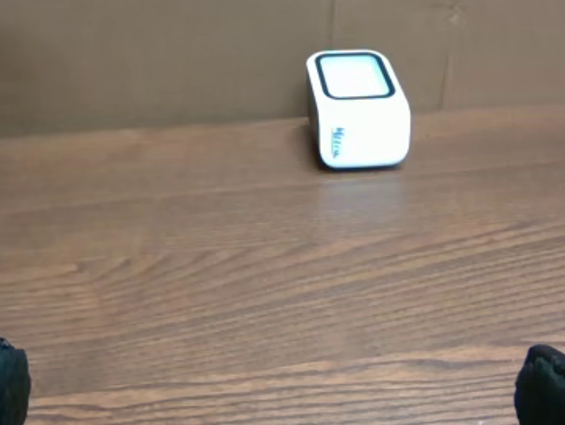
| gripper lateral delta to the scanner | Right by 8.5 cm. |
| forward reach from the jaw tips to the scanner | 39.9 cm. |
